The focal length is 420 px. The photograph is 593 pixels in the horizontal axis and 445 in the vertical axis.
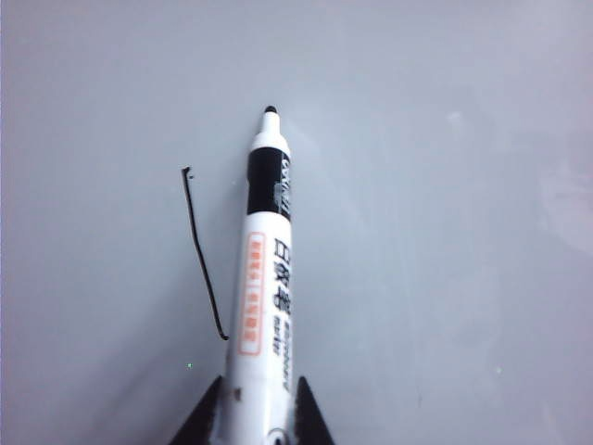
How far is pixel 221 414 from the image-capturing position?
0.084 meters

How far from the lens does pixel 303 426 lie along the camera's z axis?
8.0 cm

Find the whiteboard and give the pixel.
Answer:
(445,233)

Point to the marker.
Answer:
[266,279]
